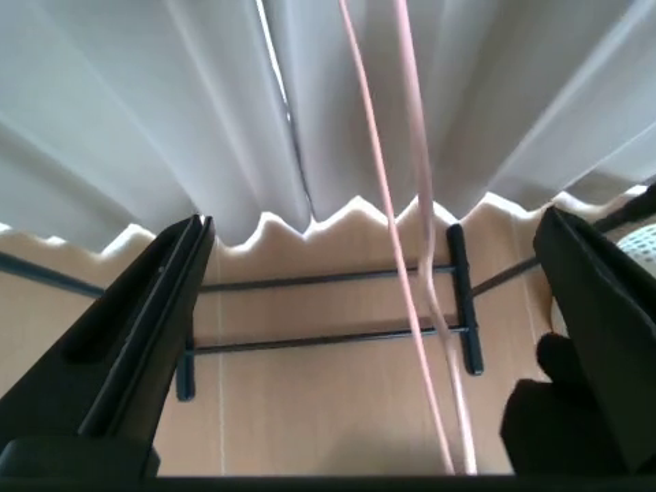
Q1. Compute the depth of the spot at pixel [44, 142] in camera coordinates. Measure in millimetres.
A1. About 719 millimetres.

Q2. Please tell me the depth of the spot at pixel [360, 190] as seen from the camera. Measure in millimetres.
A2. About 1108 millimetres.

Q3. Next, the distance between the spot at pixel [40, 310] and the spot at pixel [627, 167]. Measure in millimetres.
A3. About 1533 millimetres.

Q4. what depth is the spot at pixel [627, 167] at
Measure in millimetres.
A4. About 1015 millimetres.

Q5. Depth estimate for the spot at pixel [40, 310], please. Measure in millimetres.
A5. About 1239 millimetres.

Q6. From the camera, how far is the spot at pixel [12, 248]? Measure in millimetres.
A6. About 1295 millimetres.

